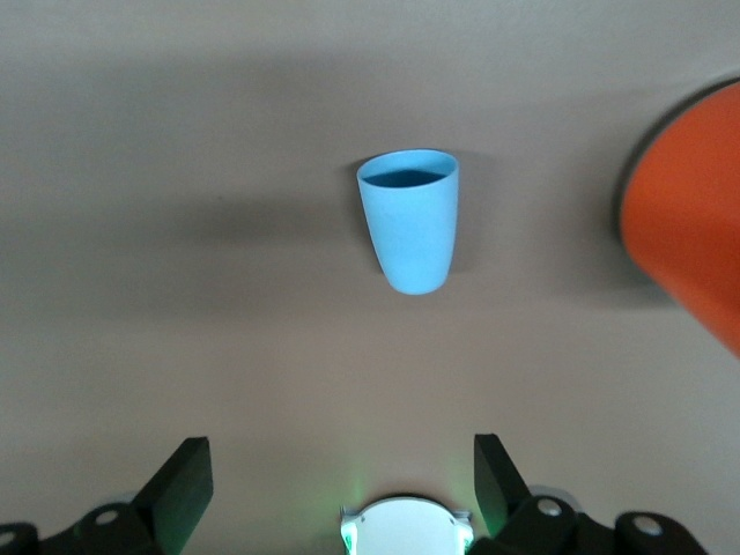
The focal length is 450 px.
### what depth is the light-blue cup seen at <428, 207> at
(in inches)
12.9in

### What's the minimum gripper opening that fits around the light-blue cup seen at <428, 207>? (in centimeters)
7.0cm

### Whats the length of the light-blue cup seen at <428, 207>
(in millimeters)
120mm

